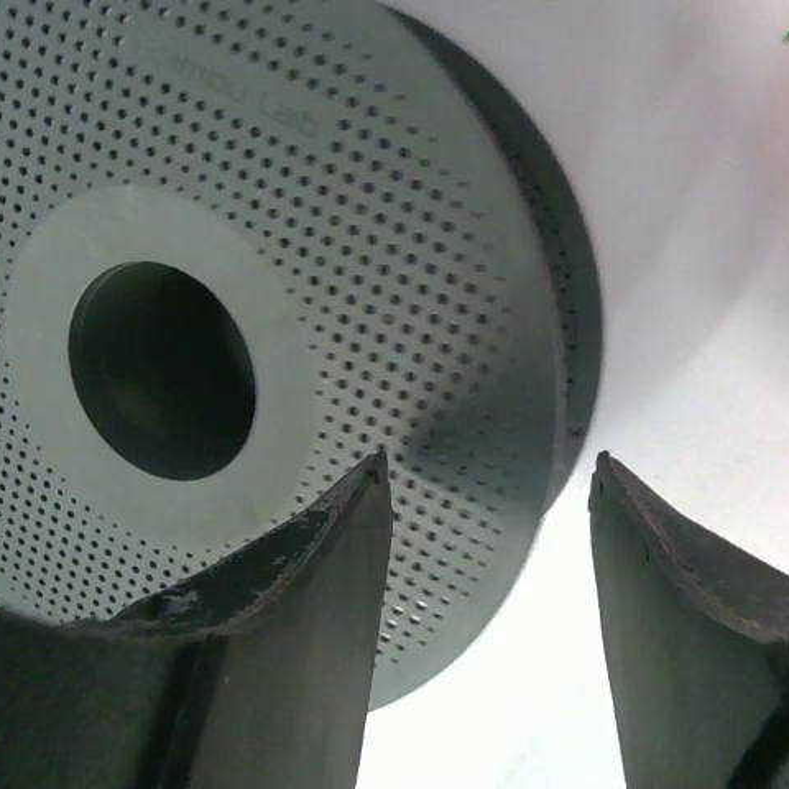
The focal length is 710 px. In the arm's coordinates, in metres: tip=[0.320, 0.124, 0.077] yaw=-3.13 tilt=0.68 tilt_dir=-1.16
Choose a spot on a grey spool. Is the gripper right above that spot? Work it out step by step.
Grey spool: pixel (219, 267)
Going straight down, the gripper lands at: (494, 471)
Offset right in the image ≈ -0.064 m
Offset up in the image ≈ 0.042 m
Image right, in the arm's axes = (cos(yaw), sin(yaw)) = (cos(-3.13), sin(-3.13)) = (-1.000, -0.012)
Image up, in the arm's axes = (-sin(yaw), cos(yaw)) = (0.012, -1.000)
Move = offset right × image right + offset up × image up = -0.064 × (-1.000, -0.012) + 0.042 × (0.012, -1.000) = (0.065, -0.041) m
Target = tip + move = (0.320, 0.124) + (0.065, -0.041) = (0.385, 0.083) m
Distance to move = √(0.065² + (-0.041)²) = 0.077 m
Lined up (within 0.02 m)? 0.077 ≥ 0.02, so no
